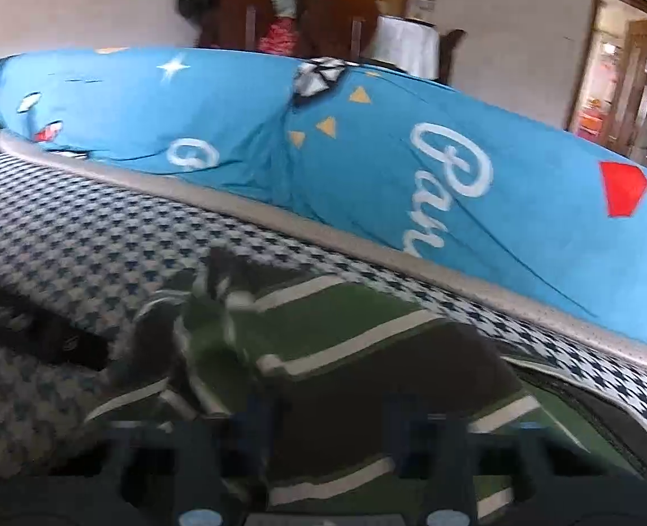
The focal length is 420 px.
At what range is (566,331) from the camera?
0.338 meters

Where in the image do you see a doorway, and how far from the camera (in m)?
(624, 69), 3.104 m

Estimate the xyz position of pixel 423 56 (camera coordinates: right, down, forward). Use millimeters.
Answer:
(447, -940, 1710)

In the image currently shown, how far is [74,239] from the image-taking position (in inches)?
14.39

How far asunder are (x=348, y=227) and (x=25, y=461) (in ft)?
1.142

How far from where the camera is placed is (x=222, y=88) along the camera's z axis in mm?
455

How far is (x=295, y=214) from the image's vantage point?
0.440m

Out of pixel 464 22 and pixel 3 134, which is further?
pixel 464 22

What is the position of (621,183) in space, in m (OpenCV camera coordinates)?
(0.289, -0.084, 0.330)

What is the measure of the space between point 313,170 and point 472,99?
0.181 m

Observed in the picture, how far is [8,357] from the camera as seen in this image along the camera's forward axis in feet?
0.764

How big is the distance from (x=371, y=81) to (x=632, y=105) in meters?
4.097

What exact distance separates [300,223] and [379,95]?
0.155m

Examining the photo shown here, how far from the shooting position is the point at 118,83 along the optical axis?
510 millimetres

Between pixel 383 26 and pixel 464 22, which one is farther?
pixel 464 22

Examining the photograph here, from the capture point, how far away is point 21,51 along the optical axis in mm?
966

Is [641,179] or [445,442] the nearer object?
[445,442]

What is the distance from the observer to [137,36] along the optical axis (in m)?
1.405
